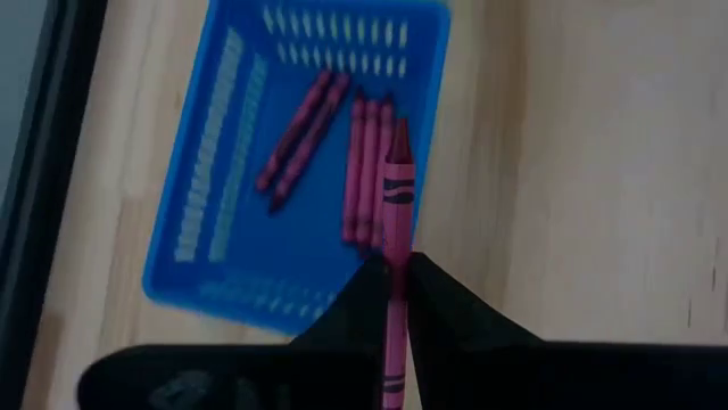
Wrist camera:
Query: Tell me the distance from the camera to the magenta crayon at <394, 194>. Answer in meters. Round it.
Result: ~0.09 m
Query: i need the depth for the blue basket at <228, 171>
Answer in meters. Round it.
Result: ~0.20 m
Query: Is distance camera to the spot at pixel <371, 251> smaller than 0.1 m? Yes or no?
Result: No
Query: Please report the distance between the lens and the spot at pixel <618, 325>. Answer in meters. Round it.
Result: ~0.19 m
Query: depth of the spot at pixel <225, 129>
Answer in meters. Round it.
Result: ~0.19 m
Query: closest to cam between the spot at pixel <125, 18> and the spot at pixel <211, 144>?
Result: The spot at pixel <211, 144>
